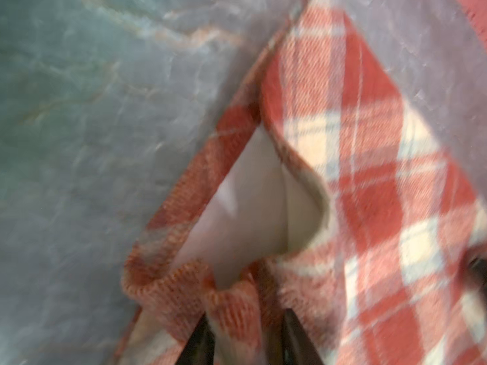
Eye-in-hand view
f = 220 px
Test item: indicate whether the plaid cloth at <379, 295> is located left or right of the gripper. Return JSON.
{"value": "right"}
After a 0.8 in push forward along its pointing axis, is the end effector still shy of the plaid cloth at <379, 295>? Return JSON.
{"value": true}
